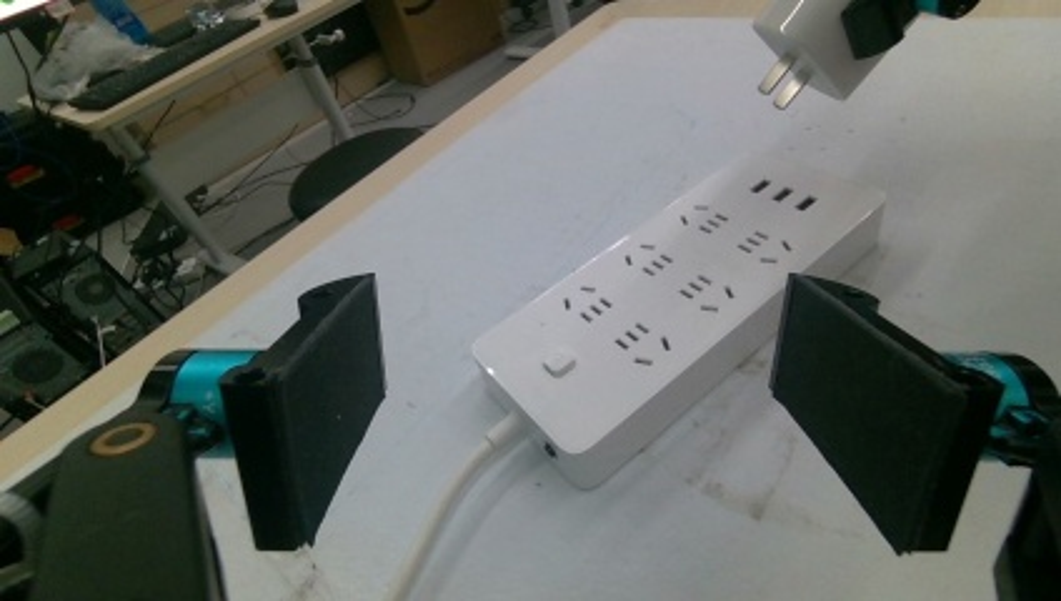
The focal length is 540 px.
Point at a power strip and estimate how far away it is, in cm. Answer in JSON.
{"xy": [681, 311], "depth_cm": 25.2}
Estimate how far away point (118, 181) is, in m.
2.204
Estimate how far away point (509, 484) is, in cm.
24.1
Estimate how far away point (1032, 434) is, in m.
0.069
